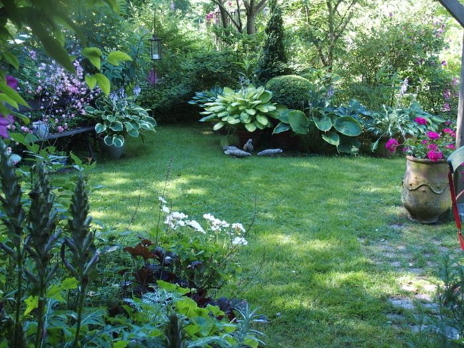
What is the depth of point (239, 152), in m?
7.098
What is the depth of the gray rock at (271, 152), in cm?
724.6
